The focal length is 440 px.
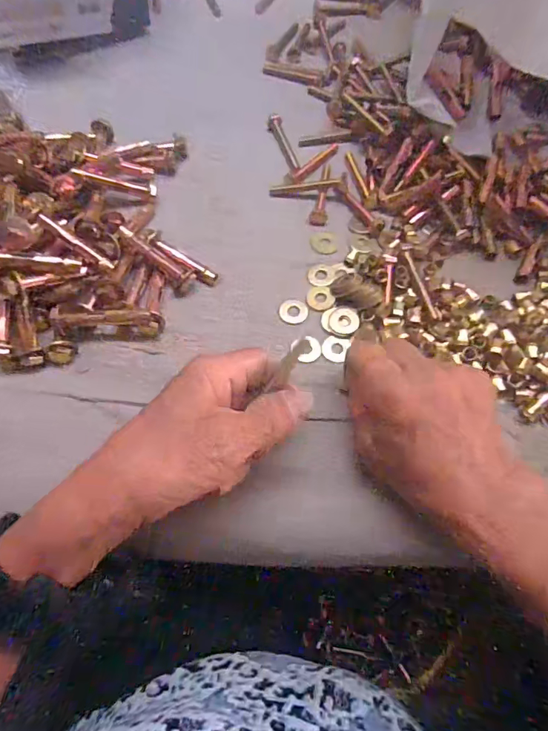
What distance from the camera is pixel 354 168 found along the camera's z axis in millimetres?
376

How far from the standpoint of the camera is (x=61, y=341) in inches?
11.51

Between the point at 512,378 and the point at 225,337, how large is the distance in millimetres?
191

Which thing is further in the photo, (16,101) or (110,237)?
(16,101)

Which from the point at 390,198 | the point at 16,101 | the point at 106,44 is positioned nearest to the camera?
the point at 390,198

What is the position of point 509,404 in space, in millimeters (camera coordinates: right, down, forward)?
(150, 25, 284)

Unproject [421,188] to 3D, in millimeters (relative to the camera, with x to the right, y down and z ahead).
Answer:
(114, -137, 342)

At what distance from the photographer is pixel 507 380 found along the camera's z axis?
0.29 m

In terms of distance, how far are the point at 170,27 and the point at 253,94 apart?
122 millimetres

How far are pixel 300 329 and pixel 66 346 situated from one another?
0.16m

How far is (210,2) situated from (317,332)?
41.8cm

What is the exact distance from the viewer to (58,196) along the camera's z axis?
1.034ft

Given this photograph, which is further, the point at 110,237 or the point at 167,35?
the point at 167,35

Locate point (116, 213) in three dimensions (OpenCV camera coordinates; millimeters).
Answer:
(-119, -115, 333)

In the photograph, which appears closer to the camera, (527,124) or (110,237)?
(110,237)

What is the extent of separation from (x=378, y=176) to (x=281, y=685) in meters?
0.38

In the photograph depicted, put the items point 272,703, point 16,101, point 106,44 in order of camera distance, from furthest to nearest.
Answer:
point 106,44 > point 16,101 > point 272,703

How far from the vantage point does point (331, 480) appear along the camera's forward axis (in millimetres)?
289

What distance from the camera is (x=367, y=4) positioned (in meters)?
0.47

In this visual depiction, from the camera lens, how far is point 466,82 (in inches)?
14.44

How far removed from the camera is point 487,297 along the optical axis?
31.4 centimetres

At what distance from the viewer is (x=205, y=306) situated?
32.1cm

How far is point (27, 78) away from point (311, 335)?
14.40 inches
